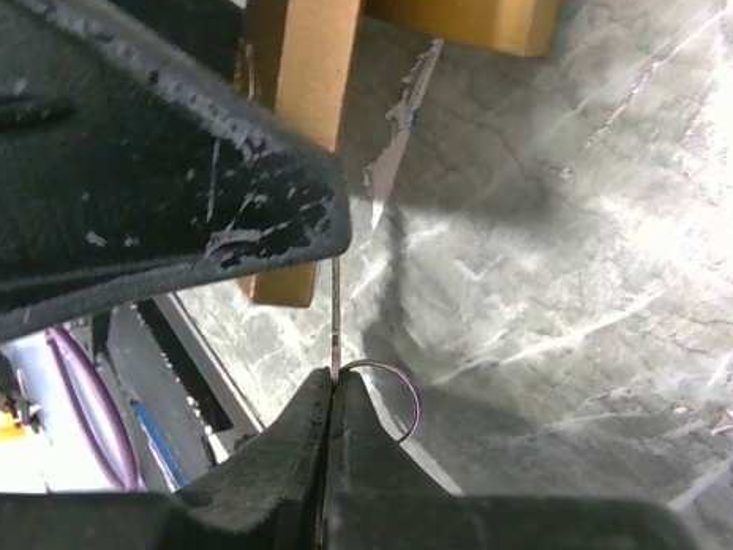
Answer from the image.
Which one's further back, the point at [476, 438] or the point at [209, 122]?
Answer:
the point at [476, 438]
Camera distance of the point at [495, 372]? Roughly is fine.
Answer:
12cm
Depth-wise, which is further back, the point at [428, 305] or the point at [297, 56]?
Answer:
the point at [428, 305]
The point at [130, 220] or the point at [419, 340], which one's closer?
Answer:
the point at [130, 220]
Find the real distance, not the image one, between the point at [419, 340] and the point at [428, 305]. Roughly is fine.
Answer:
1cm
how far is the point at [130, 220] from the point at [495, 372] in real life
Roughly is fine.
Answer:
8cm
